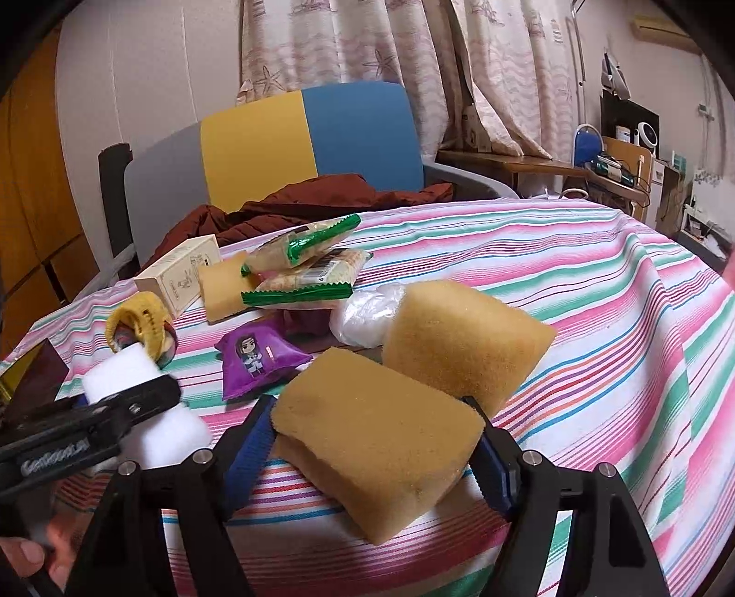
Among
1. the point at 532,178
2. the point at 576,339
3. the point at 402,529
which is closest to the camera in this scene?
the point at 402,529

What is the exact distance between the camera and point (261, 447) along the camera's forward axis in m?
0.09

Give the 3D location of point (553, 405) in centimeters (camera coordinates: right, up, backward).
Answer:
(10.0, -5.5, -12.0)

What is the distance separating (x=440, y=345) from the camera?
0.371 ft

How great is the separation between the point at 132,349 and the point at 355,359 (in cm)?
14.3

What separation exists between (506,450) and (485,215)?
369mm

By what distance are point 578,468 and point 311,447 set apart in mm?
120

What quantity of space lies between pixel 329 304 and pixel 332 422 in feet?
0.24

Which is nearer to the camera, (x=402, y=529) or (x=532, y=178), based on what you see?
(x=402, y=529)

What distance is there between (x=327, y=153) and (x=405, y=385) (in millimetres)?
911

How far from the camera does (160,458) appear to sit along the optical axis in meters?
0.10

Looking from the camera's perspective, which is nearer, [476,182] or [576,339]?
[576,339]

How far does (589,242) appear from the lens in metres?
0.29

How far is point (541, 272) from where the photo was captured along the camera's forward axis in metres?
0.24

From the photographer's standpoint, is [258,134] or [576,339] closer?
[576,339]

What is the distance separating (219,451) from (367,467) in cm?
4.7

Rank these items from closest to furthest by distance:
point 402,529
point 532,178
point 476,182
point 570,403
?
point 402,529
point 570,403
point 476,182
point 532,178

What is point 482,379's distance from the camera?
0.335 ft

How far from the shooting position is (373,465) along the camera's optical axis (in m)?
0.07

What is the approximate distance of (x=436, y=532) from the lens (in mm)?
79

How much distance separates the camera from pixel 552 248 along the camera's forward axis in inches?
10.93

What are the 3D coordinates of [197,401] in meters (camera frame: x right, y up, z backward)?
(-0.109, -0.063, -0.149)

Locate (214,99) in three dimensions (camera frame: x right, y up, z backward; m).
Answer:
(-0.618, 0.838, -0.831)
